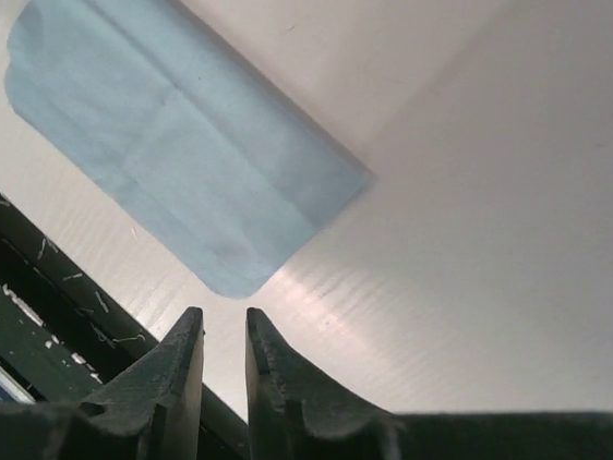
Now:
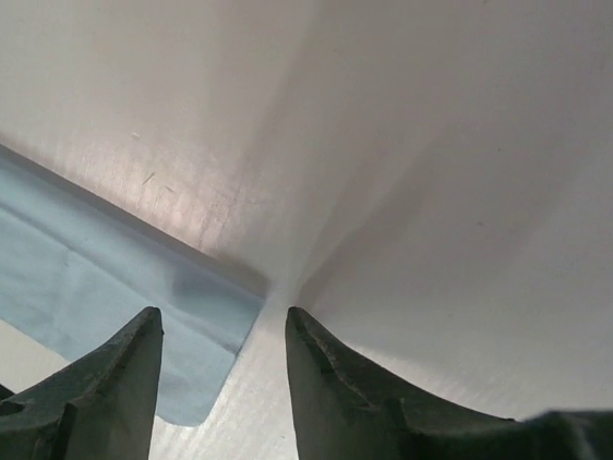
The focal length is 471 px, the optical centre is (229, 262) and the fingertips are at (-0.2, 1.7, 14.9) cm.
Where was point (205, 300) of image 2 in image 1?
[305, 169]
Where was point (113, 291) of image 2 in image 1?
[207, 142]
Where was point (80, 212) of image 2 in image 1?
[199, 49]
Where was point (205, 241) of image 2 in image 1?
[326, 109]
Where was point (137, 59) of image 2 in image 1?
out of view
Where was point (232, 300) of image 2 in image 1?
[334, 174]
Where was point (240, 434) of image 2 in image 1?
[285, 313]
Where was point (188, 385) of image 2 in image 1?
[248, 254]
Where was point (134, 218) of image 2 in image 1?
[255, 70]
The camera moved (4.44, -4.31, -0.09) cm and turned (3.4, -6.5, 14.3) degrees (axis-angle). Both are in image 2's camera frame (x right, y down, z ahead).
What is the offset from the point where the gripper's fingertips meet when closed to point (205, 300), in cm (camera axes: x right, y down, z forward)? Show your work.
Match in image 1: (305, 169)
Lens distortion: small
Corrected for the turn = (305, 169) rotated by (-3.4, 6.5, -14.3) degrees = (337, 173)
Shift in x = 337 - 205 = 132 px
Pixels from centre = 337 - 229 = 108 px
Depth = (focal length × move right - pixels from centre × move ahead) / shift = (471 × 4.44 - 108 × (-0.09)) / 132 = (2091.24 - (-9.72)) / 132 = 2100.96 / 132 = 15.9 cm
Right of the camera = (x - centre x) × depth / focal length = (205 - 229) × 15.9 / 471 = -0.8 cm
Down from the camera = (y - centre y) × depth / focal length = (300 - 262) × 15.9 / 471 = 1.3 cm
From the fingertips = (right, down, depth) - fingertips = (-0.8, 1.3, 15.9) - (-0.2, 1.7, 14.9) = (-0.6, -0.4, 1.0) cm
Between the fingers? maybe
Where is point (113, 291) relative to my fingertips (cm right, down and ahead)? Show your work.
Match in image 1: (207, 142)
Lens distortion: small
Corrected for the turn = (207, 142) rotated by (-3.4, 6.5, -14.3) degrees = (235, 174)
Shift in x = 235 - 113 = 122 px
Pixels from centre = 235 - 229 = 6 px
Depth = (focal length × move right - pixels from centre × move ahead) / shift = (471 × 4.44 - 6 × (-0.09)) / 122 = (2091.24 - (-0.54)) / 122 = 2091.78 / 122 = 17.1 cm
Right of the camera = (x - centre x) × depth / focal length = (113 - 229) × 17.1 / 471 = -4.2 cm
Down from the camera = (y - centre y) × depth / focal length = (291 - 262) × 17.1 / 471 = 1.1 cm
From the fingertips = (right, down, depth) - fingertips = (-4.2, 1.1, 17.1) - (-0.2, 1.7, 14.9) = (-4.0, -0.6, 2.2) cm
Between the fingers? no
